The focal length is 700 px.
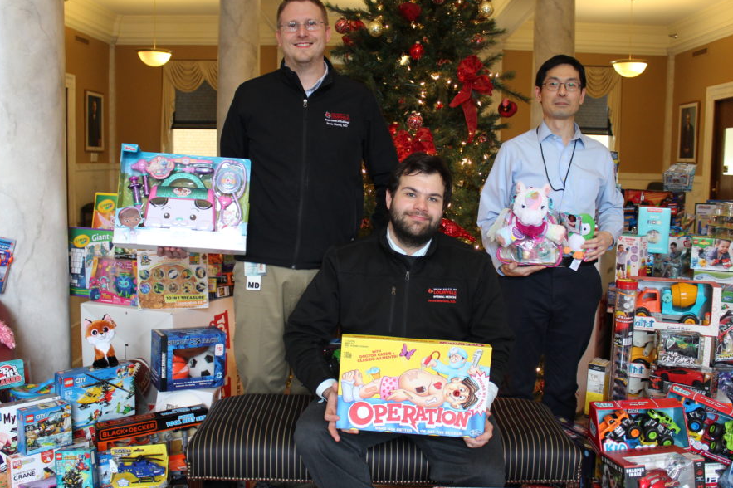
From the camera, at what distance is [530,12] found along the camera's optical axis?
10415mm

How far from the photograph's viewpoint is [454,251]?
245 centimetres

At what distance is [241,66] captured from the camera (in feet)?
24.0

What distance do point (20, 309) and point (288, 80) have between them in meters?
1.66

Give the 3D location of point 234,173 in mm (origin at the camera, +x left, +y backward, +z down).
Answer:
(477, -2520, -257)

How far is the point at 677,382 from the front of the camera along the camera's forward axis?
3018mm

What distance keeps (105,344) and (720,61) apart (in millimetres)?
10623

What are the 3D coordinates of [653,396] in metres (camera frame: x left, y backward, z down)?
(-1.23, -2.98, 0.65)

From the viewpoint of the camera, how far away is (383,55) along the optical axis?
4.12 metres

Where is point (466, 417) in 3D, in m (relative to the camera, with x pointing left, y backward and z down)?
(-0.30, -2.06, 0.51)

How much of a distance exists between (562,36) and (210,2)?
22.3 ft

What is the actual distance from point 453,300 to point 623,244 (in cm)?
144

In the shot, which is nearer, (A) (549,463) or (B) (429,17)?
(A) (549,463)

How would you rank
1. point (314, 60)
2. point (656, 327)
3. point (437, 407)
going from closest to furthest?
1. point (437, 407)
2. point (314, 60)
3. point (656, 327)

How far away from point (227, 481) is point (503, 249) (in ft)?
4.47

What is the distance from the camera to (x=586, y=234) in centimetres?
274

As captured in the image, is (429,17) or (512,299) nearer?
(512,299)

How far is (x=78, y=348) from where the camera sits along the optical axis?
15.9 feet

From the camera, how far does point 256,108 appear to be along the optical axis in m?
2.57

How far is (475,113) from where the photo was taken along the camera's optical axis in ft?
13.3

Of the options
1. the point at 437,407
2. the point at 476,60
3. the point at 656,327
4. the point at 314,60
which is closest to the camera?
the point at 437,407

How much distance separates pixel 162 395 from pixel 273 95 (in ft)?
4.72

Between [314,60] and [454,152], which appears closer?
[314,60]
